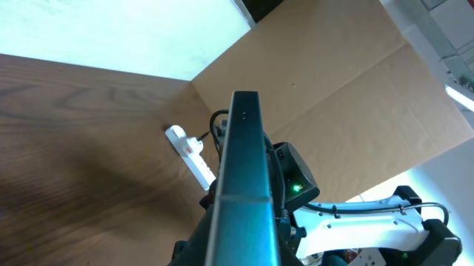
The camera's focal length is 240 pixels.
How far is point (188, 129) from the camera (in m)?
0.823
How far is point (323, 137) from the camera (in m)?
0.974
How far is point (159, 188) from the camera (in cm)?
53.4
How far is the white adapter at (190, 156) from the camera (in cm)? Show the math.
Actual size ~ 6.4 cm
Endpoints: (184, 161), (203, 148)
Size in the image = sqrt((203 - 184)**2 + (161 - 148)**2) = 23 px
Depth = focal length * actual size / size in the image = 240 * 6.4 / 23 = 66.8 cm
